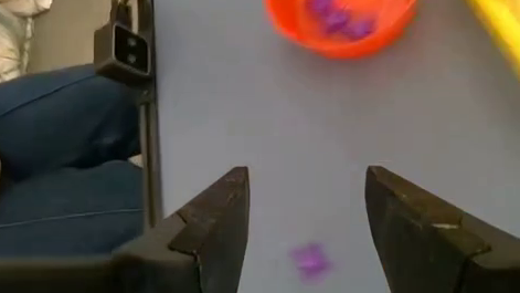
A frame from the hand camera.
Which vertical adjustment, up or down in the camera picture, aims the jaws straight at the purple trinket?
[A] down
[B] up
-> A
Ignoring left-right and up-down, how far ahead of the fingers along the gripper's axis is the purple trinket?
[A] 65 millimetres
[B] 113 millimetres
-> B
